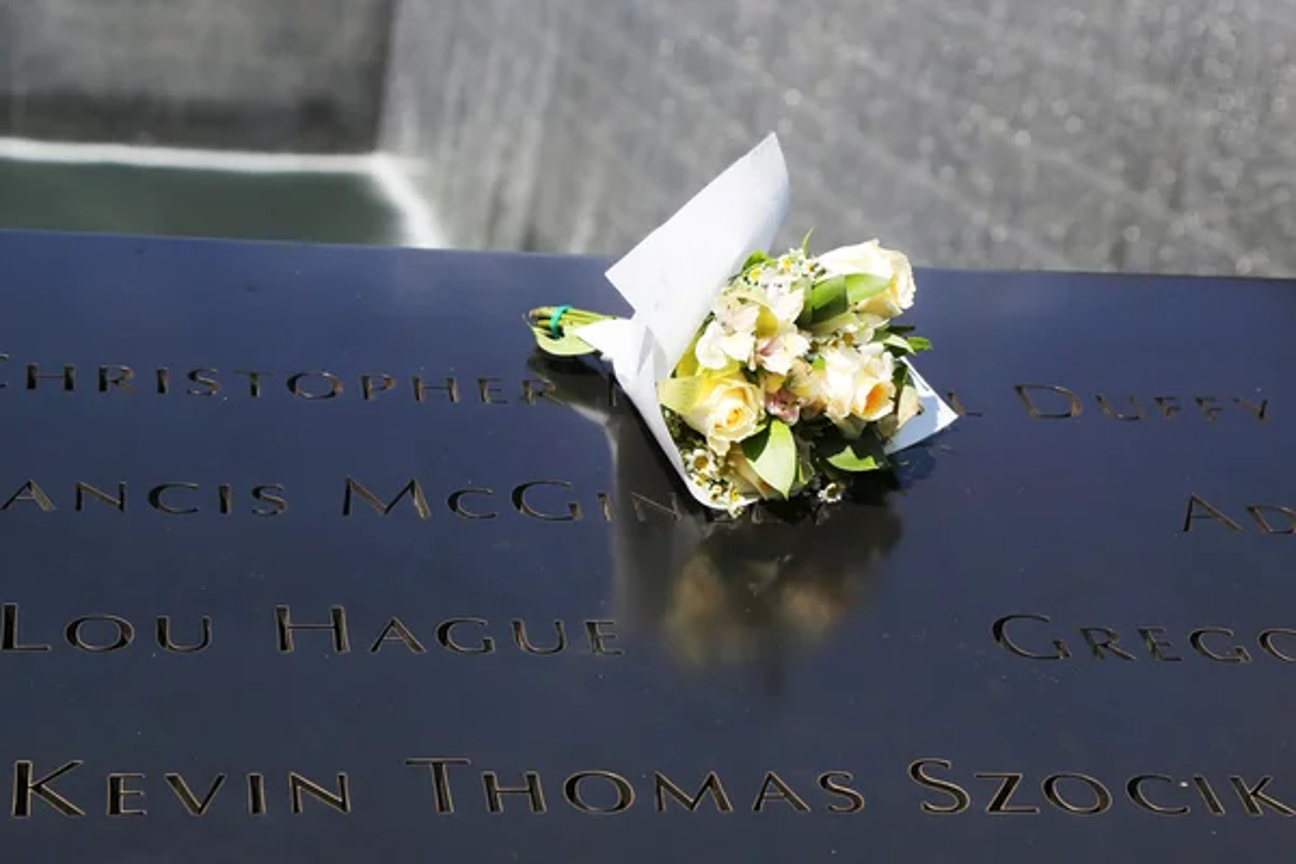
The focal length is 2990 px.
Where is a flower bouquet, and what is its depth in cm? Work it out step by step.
Pixel: (761, 348)
Opposite edges: (618, 262), (921, 439)
Size in the image = sqrt((921 - 618)^2 + (439 - 262)^2) = 351 px
Physical size: about 20.7 cm
Depth = focal length * physical size / size in the image = 2990 * 20.7 / 351 = 176.3 cm
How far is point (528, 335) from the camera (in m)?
1.997
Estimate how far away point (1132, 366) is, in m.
2.068
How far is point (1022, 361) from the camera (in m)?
2.058
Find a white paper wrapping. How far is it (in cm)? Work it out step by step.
Pixel: (694, 286)
Opposite edges: (668, 221), (750, 502)
Size in the image = sqrt((750 - 668)^2 + (502 - 221)^2) = 293 px
Physical size: about 17.5 cm
Depth = focal length * physical size / size in the image = 2990 * 17.5 / 293 = 178.6 cm
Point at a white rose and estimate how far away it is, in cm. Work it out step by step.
Pixel: (878, 268)
Opposite edges: (834, 249), (912, 299)
Size in the image = sqrt((912 - 834)^2 + (299 - 249)^2) = 93 px
Physical size: about 5.6 cm
Depth = focal length * physical size / size in the image = 2990 * 5.6 / 93 = 180.0 cm
